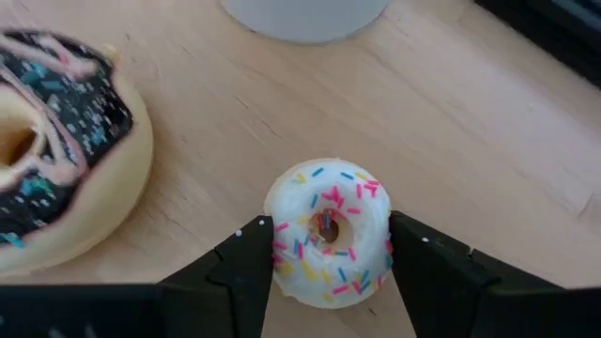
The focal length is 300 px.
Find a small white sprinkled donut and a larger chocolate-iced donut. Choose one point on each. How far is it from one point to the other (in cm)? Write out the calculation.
Small white sprinkled donut: pixel (327, 225), depth ≈ 9.8 cm
Larger chocolate-iced donut: pixel (56, 141), depth ≈ 8.3 cm
Gap across the image ≈ 8.0 cm
Depth gap = 9.8 − 8.3 = 1.5 cm
Straight-line distance = √(gap across the image² + depth gap²) = √(8.0² + 1.5²) = 8.1 cm
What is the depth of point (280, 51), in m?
0.126
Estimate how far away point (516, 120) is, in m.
0.122
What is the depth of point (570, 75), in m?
0.129
